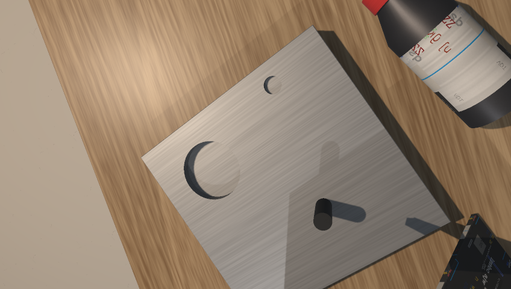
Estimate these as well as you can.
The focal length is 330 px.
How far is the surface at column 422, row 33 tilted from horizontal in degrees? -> 23°
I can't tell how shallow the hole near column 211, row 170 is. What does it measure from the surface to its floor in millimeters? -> 8 mm
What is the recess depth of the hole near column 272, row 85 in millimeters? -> 3 mm
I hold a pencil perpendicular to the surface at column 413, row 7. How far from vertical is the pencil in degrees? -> 24°
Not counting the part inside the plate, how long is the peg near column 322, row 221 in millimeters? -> 33 mm
